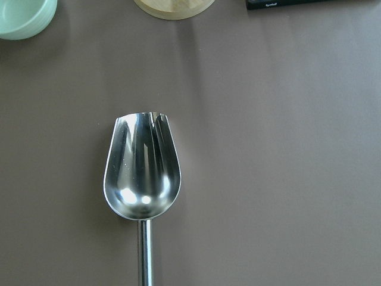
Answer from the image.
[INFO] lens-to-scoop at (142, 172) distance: 35.4 cm
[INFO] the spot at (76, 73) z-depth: 40.4 cm
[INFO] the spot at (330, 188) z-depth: 36.4 cm
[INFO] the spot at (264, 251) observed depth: 35.9 cm
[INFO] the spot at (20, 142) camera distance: 39.6 cm
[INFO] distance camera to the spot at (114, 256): 36.9 cm
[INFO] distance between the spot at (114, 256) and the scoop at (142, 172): 12.3 cm
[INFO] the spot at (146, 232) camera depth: 33.5 cm
